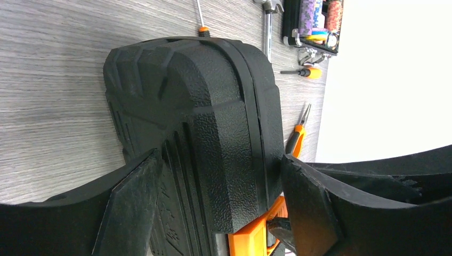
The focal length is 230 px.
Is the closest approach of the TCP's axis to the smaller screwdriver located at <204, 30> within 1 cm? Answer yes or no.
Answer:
No.
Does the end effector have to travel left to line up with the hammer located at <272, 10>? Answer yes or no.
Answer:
No.
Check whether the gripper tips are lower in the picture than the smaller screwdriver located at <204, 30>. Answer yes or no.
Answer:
Yes.
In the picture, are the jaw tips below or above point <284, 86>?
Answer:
Below.
